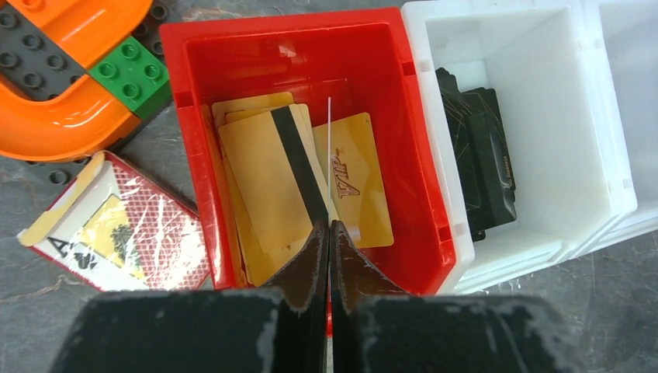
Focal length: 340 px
The wrapped playing-card pack at (116,225) is at a depth of 188 millimeters.
For the surface at (414,113) versus the red bin at (194,155), the deeper object is the surface at (414,113).
Of the surface at (417,144) and the surface at (209,216), the one with the larger depth is the surface at (417,144).
Between the surface at (127,94) and the surface at (620,329), the lens is nearest to the surface at (127,94).
Of the surface at (493,75) and the surface at (77,111), the camera is closer to the surface at (77,111).
In the real scene, the red bin at (194,155) and the wrapped playing-card pack at (116,225) are separated by 81 millimeters, point to point.
The surface at (414,113) lies at a distance from the surface at (127,94) of about 156 millimeters.
